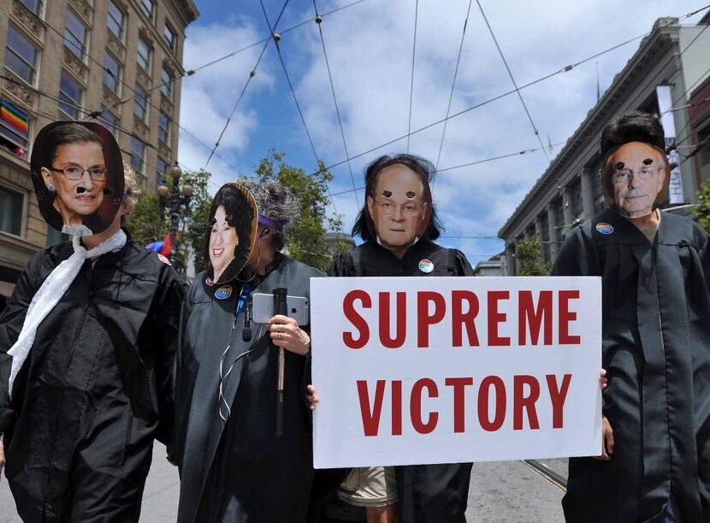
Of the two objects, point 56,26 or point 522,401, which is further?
point 56,26

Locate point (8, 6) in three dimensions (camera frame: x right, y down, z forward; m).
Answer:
(-10.98, -8.07, 15.91)

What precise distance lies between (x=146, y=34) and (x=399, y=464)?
28.9m

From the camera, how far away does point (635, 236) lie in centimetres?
223

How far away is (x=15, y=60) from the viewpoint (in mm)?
16453

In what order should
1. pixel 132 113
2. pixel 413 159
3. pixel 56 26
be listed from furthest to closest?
pixel 132 113 → pixel 56 26 → pixel 413 159

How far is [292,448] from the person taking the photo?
6.77ft

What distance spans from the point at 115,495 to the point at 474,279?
5.54 feet

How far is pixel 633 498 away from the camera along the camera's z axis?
1993 mm

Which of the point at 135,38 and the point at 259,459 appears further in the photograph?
the point at 135,38

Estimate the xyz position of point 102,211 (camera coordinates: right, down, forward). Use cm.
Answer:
(-113, -22, 225)

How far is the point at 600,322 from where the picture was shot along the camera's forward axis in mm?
2078

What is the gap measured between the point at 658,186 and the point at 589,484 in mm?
1329

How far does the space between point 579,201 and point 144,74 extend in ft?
109

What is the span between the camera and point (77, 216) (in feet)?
7.34

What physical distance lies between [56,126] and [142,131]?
2517 cm

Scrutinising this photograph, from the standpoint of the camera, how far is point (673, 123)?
66.9 feet

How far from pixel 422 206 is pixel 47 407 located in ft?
6.09

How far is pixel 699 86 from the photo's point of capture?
69.4 feet

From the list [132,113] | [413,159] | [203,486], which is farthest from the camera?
[132,113]

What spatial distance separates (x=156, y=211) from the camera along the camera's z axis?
71.2ft

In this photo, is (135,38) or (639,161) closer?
(639,161)

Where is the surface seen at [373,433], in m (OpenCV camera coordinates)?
(0.07, 0.68, 1.98)
